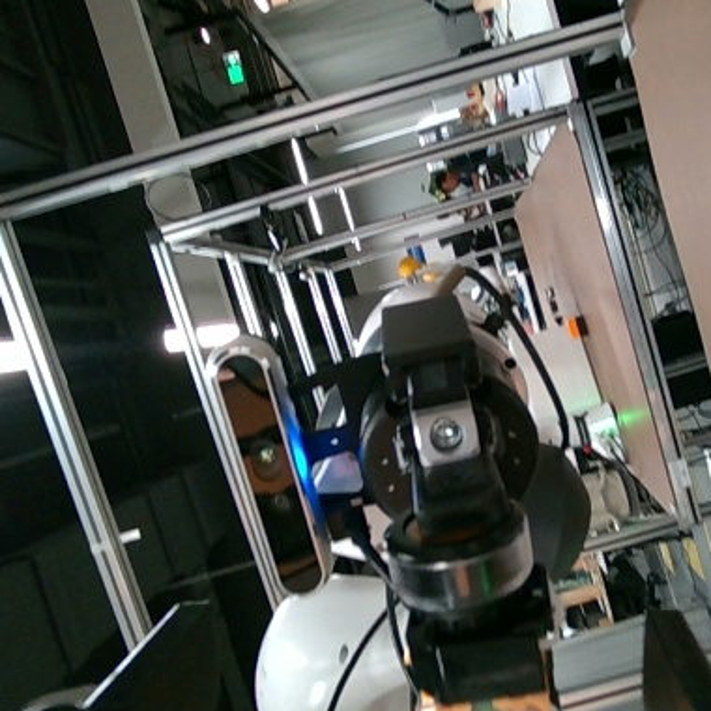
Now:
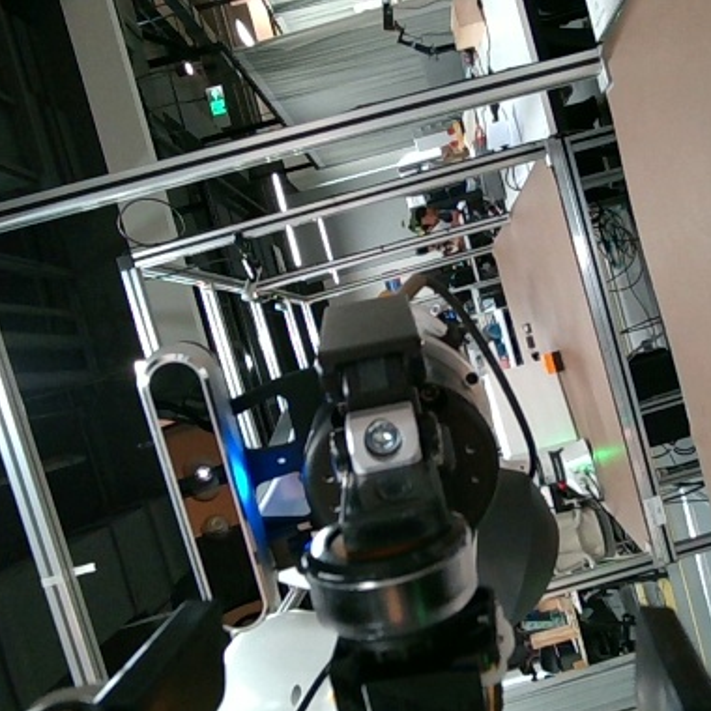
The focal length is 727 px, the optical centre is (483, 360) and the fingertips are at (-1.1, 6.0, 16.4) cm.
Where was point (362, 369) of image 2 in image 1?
[424, 371]
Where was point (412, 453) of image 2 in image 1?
[472, 447]
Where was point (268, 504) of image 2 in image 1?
[322, 481]
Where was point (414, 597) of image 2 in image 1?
[481, 576]
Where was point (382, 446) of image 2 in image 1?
[445, 441]
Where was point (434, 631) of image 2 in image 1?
[498, 604]
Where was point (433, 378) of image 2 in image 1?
[478, 367]
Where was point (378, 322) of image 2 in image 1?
[435, 326]
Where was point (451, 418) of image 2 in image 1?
[496, 404]
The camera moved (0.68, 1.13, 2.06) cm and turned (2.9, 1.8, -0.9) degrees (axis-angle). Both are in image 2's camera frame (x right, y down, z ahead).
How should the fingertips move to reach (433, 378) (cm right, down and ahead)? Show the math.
Same point in image 1: (478, 367)
Lens distortion: small
Corrected for the turn = (478, 367) rotated by (-2.9, -1.8, 0.9) degrees = (455, 404)
Parallax in y = 404 - 378 = 26 px
Pixels from centre = 404 - 360 = 44 px
Depth = (focal length * move down - pixels from centre * move ahead) / parallax = (727 * 1.13 - 44 * 2.06) / 26 = (821.51 - 90.64) / 26 = 730.87 / 26 = 28.1 cm
Right of the camera = (x - centre x) * depth / focal length = (433 - 483) * 28.1 / 727 = -1.9 cm
Down from the camera = (y - centre y) * depth / focal length = (378 - 360) * 28.1 / 727 = 0.7 cm
From the fingertips = (right, down, depth) - fingertips = (-1.9, 0.7, 28.1) - (-1.1, 6.0, 16.4) = (-0.8, -5.3, 11.7) cm
Would closing now pinch that exact spot? no
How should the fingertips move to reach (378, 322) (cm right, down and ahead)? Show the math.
Same point in image 1: (435, 326)
Lens distortion: small
Corrected for the turn = (435, 326) rotated by (-2.9, -1.8, 0.9) degrees = (412, 362)
Parallax in y = 362 - 322 = 40 px
Pixels from centre = 362 - 360 = 2 px
Depth = (focal length * move down - pixels from centre * move ahead) / parallax = (727 * 1.13 - 2 * 2.06) / 40 = (821.51 - 4.12) / 40 = 817.39 / 40 = 20.4 cm
Right of the camera = (x - centre x) * depth / focal length = (378 - 483) * 20.4 / 727 = -2.9 cm
Down from the camera = (y - centre y) * depth / focal length = (322 - 360) * 20.4 / 727 = -1.1 cm
From the fingertips = (right, down, depth) - fingertips = (-2.9, -1.1, 20.4) - (-1.1, 6.0, 16.4) = (-1.8, -7.1, 4.0) cm
Would closing now pinch that exact spot? no
